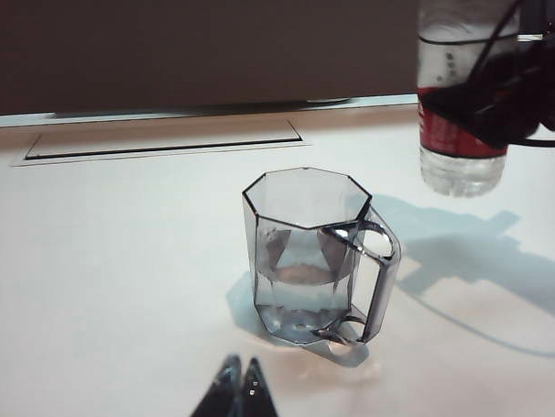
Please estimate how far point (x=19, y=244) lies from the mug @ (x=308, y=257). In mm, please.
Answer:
310 millimetres
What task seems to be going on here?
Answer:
It looks like a robot arm or gripper is handling a bottle near a mug, possibly to pour water.
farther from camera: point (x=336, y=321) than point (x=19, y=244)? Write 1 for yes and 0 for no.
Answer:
0
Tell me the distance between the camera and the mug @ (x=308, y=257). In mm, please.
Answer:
253 millimetres
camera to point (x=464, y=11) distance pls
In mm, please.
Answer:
277 millimetres
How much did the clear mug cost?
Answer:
The photo can't show what the mug cost.
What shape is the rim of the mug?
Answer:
The rim is a polygon with straight sides, roughly an octagon.
